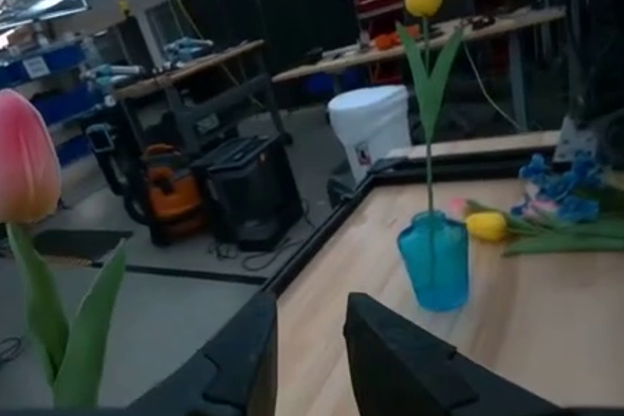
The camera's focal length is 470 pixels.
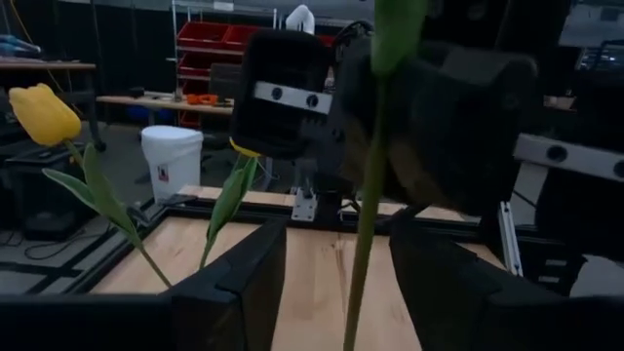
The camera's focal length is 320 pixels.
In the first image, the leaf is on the left.
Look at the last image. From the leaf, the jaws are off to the right as seen in the photo.
